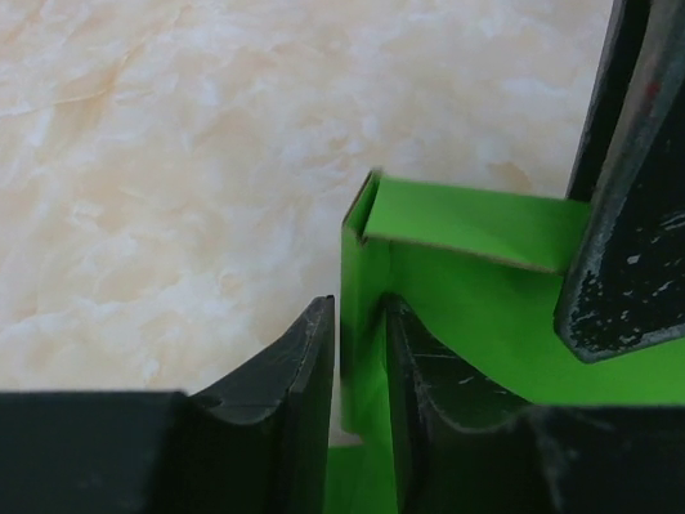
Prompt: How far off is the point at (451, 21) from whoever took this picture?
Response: roughly 9.8 in

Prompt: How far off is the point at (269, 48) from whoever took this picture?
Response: roughly 10.0 in

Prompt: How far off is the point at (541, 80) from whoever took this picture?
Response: roughly 8.9 in

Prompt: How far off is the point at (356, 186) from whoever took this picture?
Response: roughly 8.3 in

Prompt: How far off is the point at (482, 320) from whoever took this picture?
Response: roughly 6.1 in

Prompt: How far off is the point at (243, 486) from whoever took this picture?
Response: roughly 2.2 in

